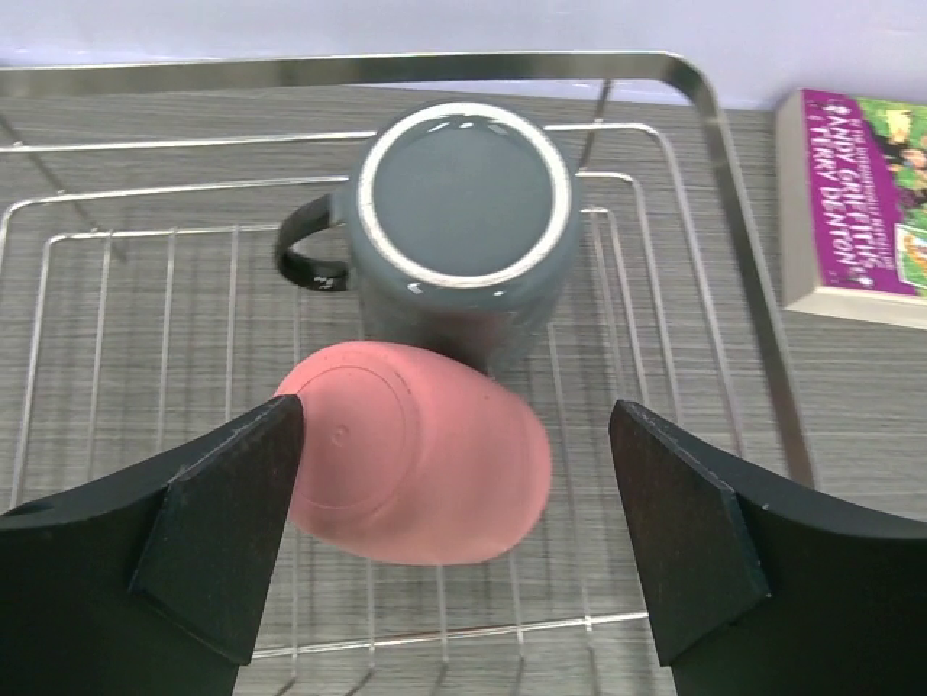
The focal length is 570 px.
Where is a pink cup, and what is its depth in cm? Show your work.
Position in the image: (426, 463)
Endpoints: (401, 563), (422, 349)
Span in pixels = √((422 - 401)² + (563 - 349)²) = 215 px
True span ≈ 6.4 cm
Depth = focal length · true span / span in pixels = 570 · 6.4 / 215 = 17.0 cm
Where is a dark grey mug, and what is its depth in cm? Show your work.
Position in the image: (455, 206)
Endpoints: (358, 163), (555, 304)
Span in pixels = √((555 - 358)² + (304 - 163)²) = 242 px
True span ≈ 8.4 cm
Depth = focal length · true span / span in pixels = 570 · 8.4 / 242 = 19.8 cm
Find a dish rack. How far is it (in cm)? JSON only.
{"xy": [152, 322], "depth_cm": 28.7}
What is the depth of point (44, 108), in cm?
31.8
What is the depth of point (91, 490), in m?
0.085
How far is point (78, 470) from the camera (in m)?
0.265
